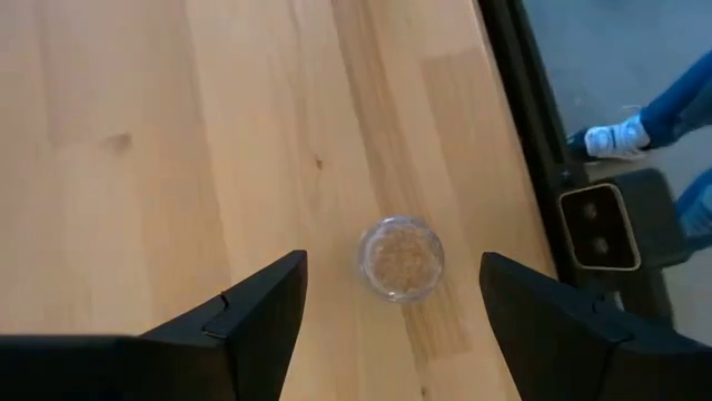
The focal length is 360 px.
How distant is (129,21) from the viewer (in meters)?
0.237

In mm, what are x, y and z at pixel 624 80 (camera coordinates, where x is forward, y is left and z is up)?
(1110, -827, 385)

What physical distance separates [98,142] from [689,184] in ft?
4.562

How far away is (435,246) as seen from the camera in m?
0.158

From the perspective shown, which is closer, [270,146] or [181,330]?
[181,330]

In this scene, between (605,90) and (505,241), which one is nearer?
(505,241)

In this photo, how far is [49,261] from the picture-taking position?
21.2 cm

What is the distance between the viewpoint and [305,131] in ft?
0.742

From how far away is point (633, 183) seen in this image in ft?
0.543

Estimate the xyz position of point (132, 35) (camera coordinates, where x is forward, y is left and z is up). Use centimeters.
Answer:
(23.5, 14.9, 11.2)

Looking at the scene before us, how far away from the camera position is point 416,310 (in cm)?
21.0

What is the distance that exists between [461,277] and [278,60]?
179 millimetres

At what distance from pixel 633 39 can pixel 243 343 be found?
4.911 ft

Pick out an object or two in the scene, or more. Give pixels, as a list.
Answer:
- small glass jar (401, 258)

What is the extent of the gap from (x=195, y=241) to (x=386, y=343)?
0.421 feet

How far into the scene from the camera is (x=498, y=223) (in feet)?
0.719

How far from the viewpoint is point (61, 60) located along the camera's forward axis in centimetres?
23.2

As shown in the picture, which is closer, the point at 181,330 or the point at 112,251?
the point at 181,330
